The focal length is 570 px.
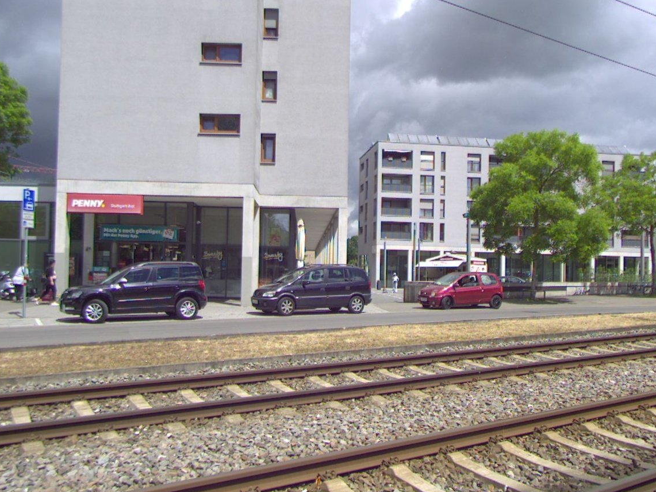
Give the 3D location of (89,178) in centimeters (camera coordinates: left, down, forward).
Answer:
(949, -257, 2238)

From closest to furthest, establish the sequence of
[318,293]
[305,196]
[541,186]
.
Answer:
[318,293] < [305,196] < [541,186]

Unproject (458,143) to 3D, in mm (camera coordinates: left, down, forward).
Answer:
(-15962, -12035, 69854)

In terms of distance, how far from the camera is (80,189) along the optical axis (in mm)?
22348

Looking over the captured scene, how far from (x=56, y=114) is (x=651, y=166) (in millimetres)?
30378

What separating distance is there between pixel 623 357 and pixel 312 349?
5.70m

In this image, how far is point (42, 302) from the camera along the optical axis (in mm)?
20822

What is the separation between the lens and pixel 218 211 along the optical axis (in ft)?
89.6

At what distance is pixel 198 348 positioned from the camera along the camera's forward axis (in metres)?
9.72

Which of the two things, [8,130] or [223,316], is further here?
[8,130]

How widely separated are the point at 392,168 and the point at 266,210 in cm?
4326

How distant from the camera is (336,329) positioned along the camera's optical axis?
12.6 metres

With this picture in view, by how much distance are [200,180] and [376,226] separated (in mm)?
46639

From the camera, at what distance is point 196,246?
2715 cm

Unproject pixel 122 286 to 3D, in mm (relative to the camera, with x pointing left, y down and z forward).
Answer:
(5833, 1102, 15958)

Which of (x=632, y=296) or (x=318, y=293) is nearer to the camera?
(x=318, y=293)

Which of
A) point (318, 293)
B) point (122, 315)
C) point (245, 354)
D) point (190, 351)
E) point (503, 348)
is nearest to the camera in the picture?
point (245, 354)

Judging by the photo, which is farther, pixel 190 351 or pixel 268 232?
pixel 268 232

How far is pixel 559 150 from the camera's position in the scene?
88.2 ft

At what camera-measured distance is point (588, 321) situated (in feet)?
50.2

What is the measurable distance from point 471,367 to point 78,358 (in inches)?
234

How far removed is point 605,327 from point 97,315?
13456 millimetres

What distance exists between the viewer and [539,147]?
86.1 feet
